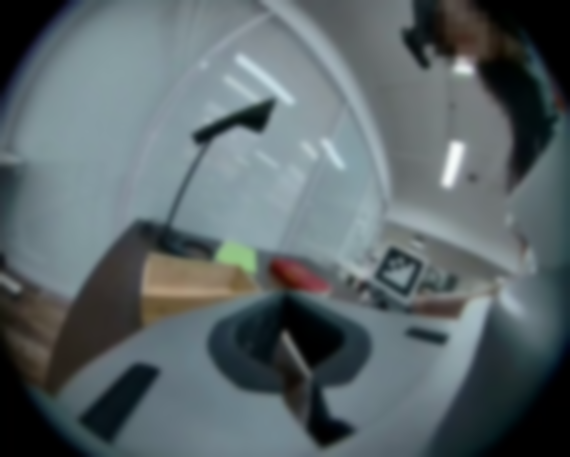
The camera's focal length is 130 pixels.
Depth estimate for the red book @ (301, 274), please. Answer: 22.9 inches
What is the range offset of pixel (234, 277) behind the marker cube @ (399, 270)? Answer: 8.5 inches
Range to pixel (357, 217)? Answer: 77.0 inches
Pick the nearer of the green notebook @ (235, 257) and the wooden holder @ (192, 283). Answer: the wooden holder
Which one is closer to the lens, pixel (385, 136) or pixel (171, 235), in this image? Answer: pixel (171, 235)
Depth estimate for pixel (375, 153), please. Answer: 68.8 inches
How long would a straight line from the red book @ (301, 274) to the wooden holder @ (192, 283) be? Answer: 17.2 inches
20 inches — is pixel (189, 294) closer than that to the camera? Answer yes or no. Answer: yes
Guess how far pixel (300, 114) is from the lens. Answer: 31.8 inches
